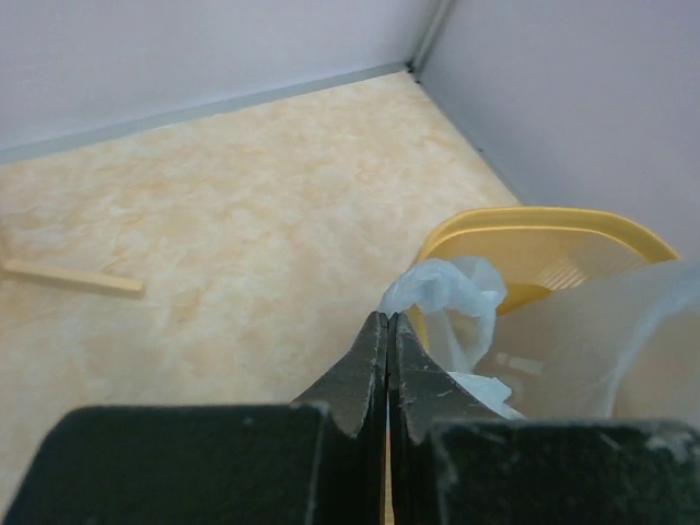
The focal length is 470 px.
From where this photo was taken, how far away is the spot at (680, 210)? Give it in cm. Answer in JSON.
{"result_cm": 63.3}
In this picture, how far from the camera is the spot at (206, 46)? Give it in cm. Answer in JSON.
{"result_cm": 63.5}
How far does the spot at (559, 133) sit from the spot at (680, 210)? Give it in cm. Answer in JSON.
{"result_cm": 21.7}
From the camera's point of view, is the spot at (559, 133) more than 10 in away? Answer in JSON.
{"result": true}
